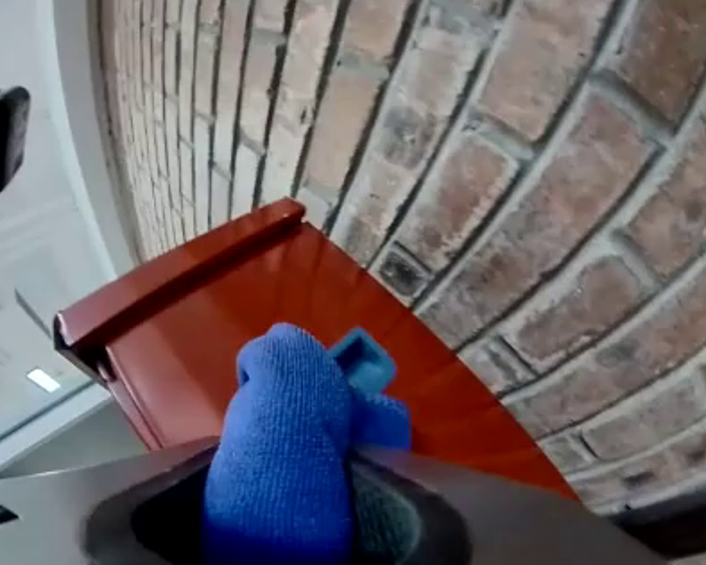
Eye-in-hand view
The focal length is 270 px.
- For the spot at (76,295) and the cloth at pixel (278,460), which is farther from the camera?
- The spot at (76,295).
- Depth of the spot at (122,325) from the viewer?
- About 4.1 inches.
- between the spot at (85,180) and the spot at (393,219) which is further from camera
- The spot at (85,180).
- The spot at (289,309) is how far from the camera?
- About 6.4 inches.
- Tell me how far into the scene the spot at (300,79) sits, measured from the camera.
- About 8.6 inches.
